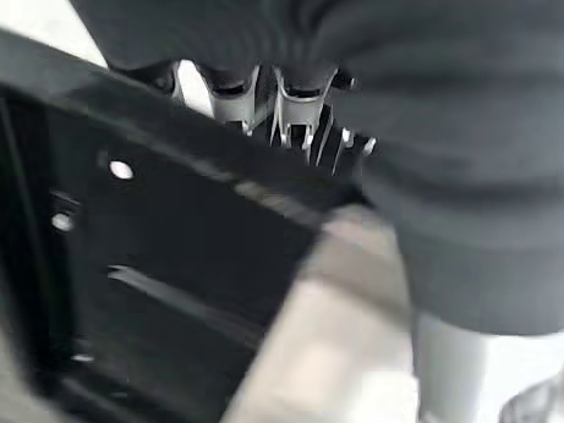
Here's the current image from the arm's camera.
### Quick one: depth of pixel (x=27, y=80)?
Approximately 10.0 centimetres.

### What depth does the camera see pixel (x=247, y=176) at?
Its depth is about 9.6 centimetres.

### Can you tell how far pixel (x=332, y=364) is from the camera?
Estimated at 10.4 centimetres.

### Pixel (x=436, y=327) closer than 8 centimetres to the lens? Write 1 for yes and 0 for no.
1

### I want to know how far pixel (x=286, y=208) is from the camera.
Its depth is about 9.5 centimetres.

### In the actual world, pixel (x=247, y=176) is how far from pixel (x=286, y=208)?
It's about 1.3 centimetres.

